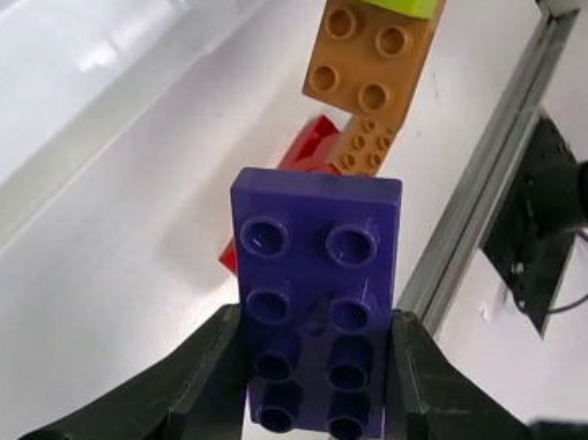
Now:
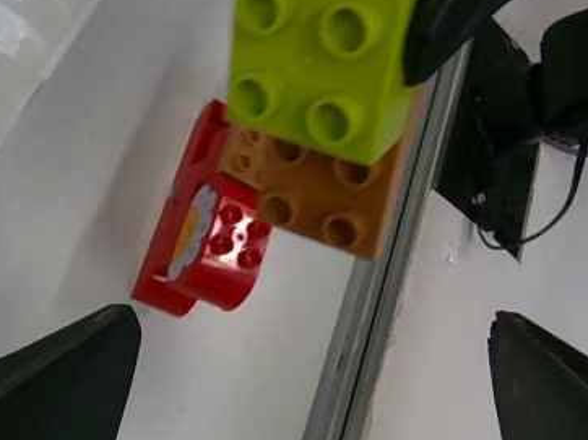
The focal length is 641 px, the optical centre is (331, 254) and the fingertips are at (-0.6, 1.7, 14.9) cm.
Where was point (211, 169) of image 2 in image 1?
[318, 163]
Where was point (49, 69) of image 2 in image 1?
[212, 46]
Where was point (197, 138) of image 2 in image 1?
[302, 143]
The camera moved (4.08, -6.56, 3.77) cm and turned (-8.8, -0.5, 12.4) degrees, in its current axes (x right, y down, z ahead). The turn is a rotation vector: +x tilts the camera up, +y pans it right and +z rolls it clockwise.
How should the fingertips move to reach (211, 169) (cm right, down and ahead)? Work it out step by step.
In image 1: (318, 163)
Lens distortion: small
Without the rotation = (318, 163) rotated by (8.8, 0.5, -12.4) degrees = (292, 65)
Shift in y = 65 - 169 = -104 px
Pixels from centre = 65 - 254 = -189 px
Depth = (focal length * move down - pixels from centre * move ahead) / shift = (641 * (-6.56) - (-189) * 3.77) / (-104) = (-4204.96 - (-712.53)) / (-104) = -3492.43 / (-104) = 33.6 cm
Right of the camera = (x - centre x) * depth / focal length = (211 - 331) * 33.6 / 641 = -6.3 cm
Down from the camera = (y - centre y) * depth / focal length = (169 - 254) * 33.6 / 641 = -4.5 cm
Offset = (right, down, depth) - fingertips = (-6.3, -4.5, 33.6) - (-0.6, 1.7, 14.9) = (-5.7, -6.2, 18.7) cm
Between the fingers? no
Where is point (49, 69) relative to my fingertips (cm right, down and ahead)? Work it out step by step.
In image 1: (212, 46)
Lens distortion: small
Without the rotation = (212, 46) rotated by (8.8, 0.5, -12.4) degrees = (155, -35)
Shift in x = 155 - 49 = 106 px
Pixels from centre = 155 - 331 = -176 px
Depth = (focal length * move right - pixels from centre * move ahead) / shift = (641 * 4.08 - (-176) * 3.77) / 106 = (2615.28 - (-663.52)) / 106 = 3278.8 / 106 = 30.9 cm
Right of the camera = (x - centre x) * depth / focal length = (49 - 331) * 30.9 / 641 = -13.6 cm
Down from the camera = (y - centre y) * depth / focal length = (69 - 254) * 30.9 / 641 = -8.9 cm
Offset = (right, down, depth) - fingertips = (-13.6, -8.9, 30.9) - (-0.6, 1.7, 14.9) = (-13.0, -10.6, 16.0) cm
Between the fingers? no
